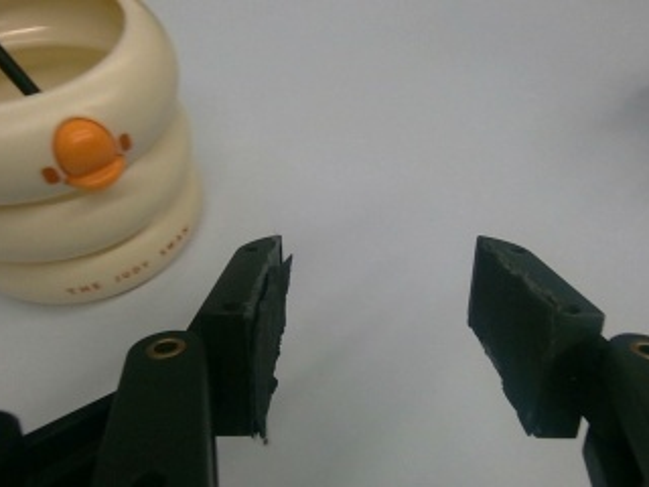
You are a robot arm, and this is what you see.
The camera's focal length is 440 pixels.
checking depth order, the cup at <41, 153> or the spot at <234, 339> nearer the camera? The spot at <234, 339> is closest.
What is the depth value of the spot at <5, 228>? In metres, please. Maybe 0.142 metres.
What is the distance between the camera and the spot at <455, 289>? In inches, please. It's roughly 8.8 inches from the lens.
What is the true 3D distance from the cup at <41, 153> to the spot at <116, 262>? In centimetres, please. About 6.0 centimetres, straight-line.
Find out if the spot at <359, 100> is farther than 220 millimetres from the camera Yep
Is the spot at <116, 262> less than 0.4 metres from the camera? Yep
